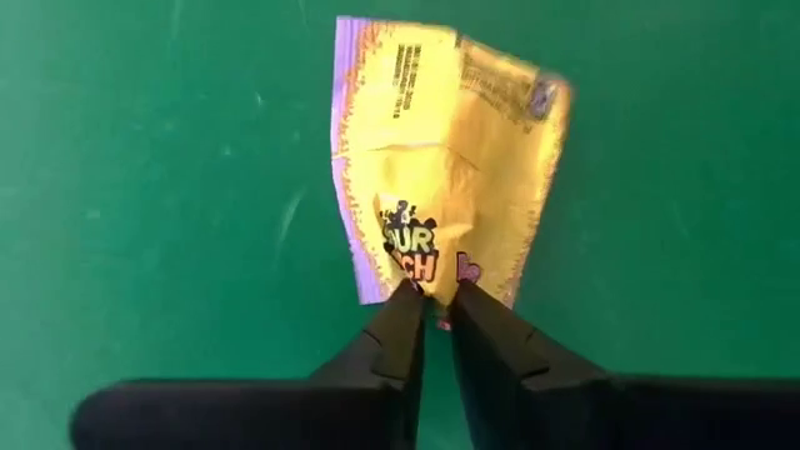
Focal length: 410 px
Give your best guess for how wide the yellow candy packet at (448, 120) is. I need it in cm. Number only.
6.2
